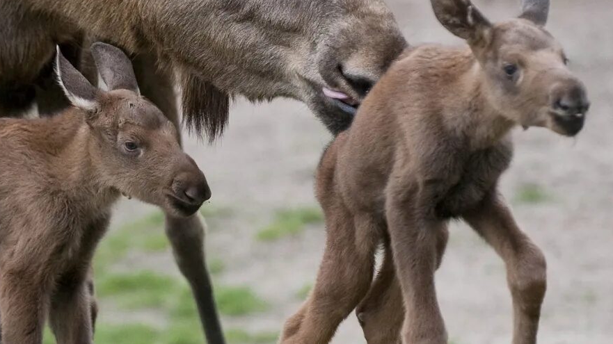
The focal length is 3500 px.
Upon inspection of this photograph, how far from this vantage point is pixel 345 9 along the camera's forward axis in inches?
423

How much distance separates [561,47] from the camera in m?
9.19

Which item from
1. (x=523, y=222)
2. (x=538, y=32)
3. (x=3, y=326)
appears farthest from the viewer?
(x=523, y=222)

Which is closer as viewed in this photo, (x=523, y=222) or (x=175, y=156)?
(x=175, y=156)

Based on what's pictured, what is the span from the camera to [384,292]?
37.4 feet

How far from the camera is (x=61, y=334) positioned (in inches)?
470

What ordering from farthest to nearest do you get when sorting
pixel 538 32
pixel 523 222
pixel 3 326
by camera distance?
pixel 523 222
pixel 3 326
pixel 538 32

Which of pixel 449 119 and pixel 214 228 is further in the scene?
pixel 214 228

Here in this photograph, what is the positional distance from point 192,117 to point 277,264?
8.45 meters

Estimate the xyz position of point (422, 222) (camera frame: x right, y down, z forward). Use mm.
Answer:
(331, 143, 10022)

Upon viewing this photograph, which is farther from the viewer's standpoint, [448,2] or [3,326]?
[3,326]

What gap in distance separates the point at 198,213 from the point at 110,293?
5922 millimetres

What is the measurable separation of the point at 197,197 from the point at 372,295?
3.27 feet

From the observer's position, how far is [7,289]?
11.3 metres

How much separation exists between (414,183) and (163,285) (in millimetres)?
10917

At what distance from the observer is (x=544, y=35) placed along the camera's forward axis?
942 cm

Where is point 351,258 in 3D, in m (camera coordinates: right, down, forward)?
(0.14, 0.27, 10.77)

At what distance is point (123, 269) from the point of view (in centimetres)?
2161

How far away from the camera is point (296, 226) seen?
2179 centimetres

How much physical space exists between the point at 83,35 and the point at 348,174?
2487 millimetres

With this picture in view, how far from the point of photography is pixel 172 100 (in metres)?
14.1

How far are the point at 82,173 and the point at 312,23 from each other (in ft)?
3.22

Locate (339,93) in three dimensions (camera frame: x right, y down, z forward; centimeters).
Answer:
(10, -24, 1066)
